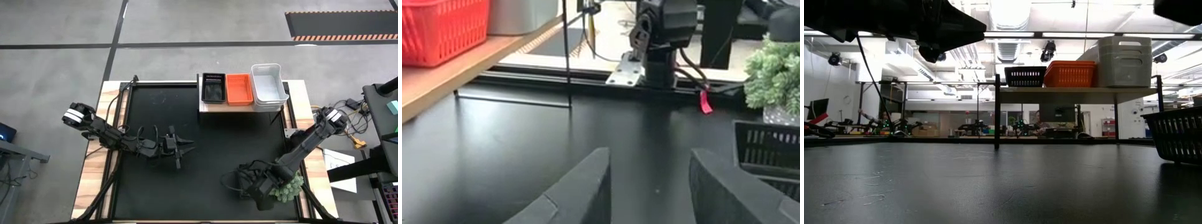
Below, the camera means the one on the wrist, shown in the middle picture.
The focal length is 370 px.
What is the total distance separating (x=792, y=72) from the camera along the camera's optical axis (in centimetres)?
42.2

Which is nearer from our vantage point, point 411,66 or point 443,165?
point 411,66

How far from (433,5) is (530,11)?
0.436 feet

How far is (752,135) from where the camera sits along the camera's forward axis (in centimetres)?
42.0

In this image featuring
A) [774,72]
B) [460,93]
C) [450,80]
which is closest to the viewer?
[450,80]

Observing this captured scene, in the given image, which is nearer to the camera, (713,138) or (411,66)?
(411,66)

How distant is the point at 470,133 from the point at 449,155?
0.171 ft

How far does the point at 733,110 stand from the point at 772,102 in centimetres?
12.3

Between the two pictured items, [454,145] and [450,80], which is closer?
[450,80]

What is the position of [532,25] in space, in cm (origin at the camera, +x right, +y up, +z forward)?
(-7.7, 9.8, 42.5)

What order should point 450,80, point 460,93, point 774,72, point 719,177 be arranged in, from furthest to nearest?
1. point 460,93
2. point 774,72
3. point 450,80
4. point 719,177

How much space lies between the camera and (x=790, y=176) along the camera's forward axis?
1.334 feet

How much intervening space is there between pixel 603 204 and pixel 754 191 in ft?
0.106

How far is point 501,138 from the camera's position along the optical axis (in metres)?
0.503

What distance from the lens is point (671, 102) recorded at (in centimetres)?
59.1

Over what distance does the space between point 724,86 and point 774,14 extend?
0.294 metres

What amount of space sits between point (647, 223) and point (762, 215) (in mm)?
304

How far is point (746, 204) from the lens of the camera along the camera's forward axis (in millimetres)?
70

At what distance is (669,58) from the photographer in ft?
1.938

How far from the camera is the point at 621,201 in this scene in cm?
38.5

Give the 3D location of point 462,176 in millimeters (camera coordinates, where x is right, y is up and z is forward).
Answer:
(-156, -72, 430)

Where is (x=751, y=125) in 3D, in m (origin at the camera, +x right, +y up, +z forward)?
(0.170, -0.016, 0.415)

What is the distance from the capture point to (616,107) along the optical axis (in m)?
0.577
